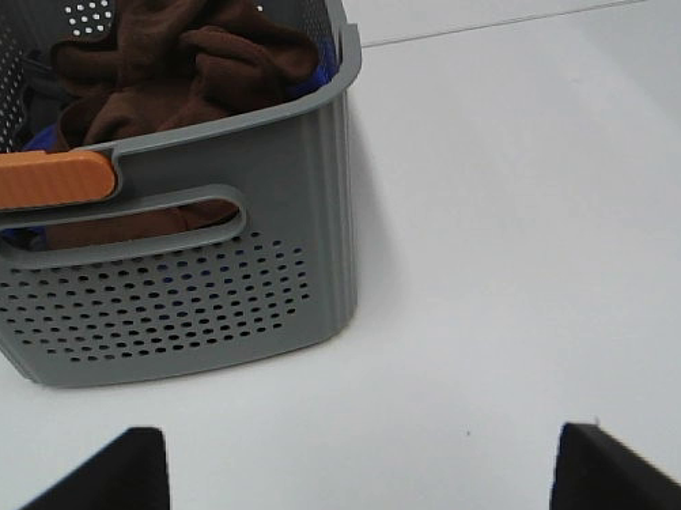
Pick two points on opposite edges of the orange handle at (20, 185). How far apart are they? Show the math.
True size ≈ 2.4 cm
Opposite edges: (19, 152), (22, 208)
Apparent size = √((22 − 19)² + (208 − 152)²) = 56 px
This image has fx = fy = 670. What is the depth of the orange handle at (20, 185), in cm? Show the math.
Depth = focal length × true size ÷ apparent size = 670 × 2.4 ÷ 56 = 28.7 cm
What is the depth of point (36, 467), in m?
0.403
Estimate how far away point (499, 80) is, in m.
0.651
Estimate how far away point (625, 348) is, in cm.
43.5
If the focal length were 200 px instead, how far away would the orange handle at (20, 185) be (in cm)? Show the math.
Depth = focal length × true size ÷ apparent size = 200 × 2.4 ÷ 56 = 8.6 cm
